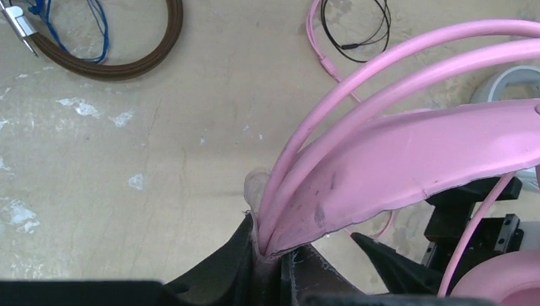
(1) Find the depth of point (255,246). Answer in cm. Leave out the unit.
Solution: 10.4
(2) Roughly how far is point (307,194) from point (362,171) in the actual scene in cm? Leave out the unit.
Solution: 1.8
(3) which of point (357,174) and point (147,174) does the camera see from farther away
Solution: point (147,174)
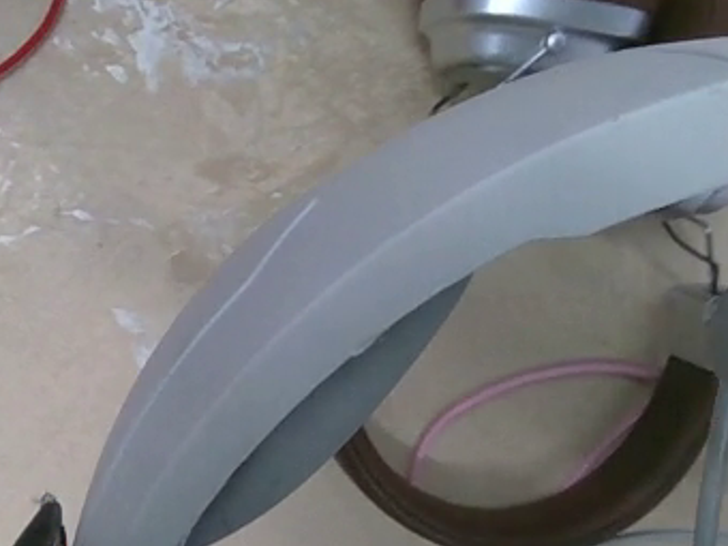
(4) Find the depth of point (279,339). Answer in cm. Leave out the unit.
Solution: 8.6
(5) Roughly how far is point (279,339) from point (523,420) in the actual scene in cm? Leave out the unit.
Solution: 29.9
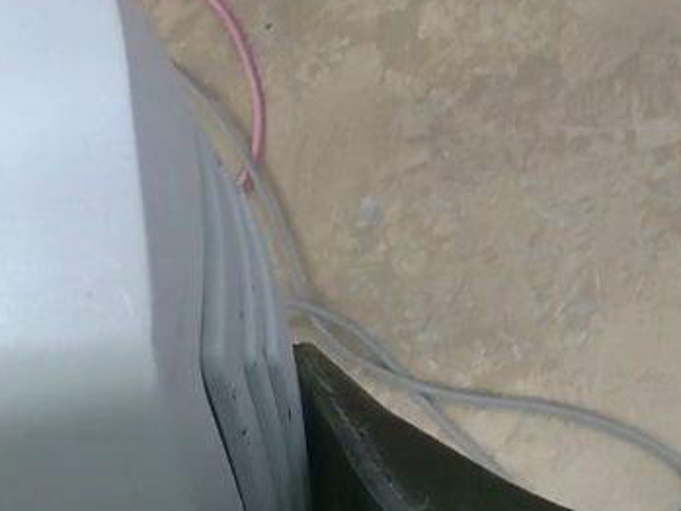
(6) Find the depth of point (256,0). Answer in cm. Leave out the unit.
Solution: 39.6
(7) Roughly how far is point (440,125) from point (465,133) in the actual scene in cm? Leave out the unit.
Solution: 1.1
